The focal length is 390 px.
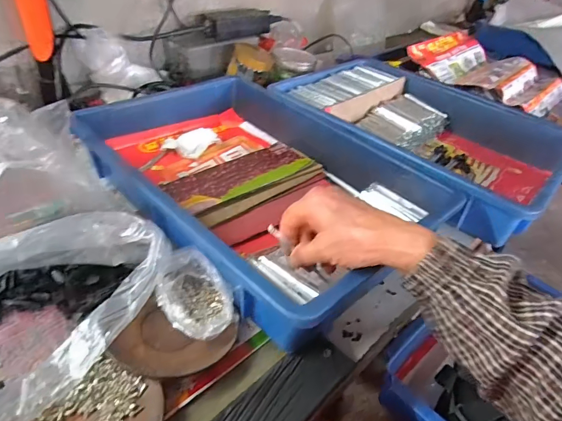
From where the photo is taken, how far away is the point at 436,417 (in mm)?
380

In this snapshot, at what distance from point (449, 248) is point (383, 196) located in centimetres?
23.1

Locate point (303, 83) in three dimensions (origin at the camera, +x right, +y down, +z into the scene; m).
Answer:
(0.040, -0.226, 0.687)

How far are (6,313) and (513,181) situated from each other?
2.271ft

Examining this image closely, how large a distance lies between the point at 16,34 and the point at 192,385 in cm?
58.2

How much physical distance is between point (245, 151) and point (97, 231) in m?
0.29

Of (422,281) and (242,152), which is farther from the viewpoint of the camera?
(242,152)

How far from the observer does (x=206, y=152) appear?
0.59 m

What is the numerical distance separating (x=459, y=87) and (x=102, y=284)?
0.69 m

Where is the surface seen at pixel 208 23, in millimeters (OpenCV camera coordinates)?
(-134, -348, 721)

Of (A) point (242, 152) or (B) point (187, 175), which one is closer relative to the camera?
(B) point (187, 175)

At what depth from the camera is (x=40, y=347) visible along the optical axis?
1.101ft

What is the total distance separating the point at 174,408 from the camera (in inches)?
11.96

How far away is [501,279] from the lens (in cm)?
25.4

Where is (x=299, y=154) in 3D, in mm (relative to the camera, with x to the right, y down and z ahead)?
(29, -86, 589)

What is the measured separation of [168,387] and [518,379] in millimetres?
259

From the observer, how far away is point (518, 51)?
1148 mm

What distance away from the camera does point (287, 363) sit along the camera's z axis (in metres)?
0.34

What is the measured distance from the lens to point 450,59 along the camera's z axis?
2.628 ft

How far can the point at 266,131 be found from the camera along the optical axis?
25.47 inches

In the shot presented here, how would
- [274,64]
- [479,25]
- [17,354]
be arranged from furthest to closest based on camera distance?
[479,25], [274,64], [17,354]

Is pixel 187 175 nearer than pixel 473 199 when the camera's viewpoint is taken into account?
No

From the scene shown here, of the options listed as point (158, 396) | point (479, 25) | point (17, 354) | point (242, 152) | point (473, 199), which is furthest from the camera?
point (479, 25)
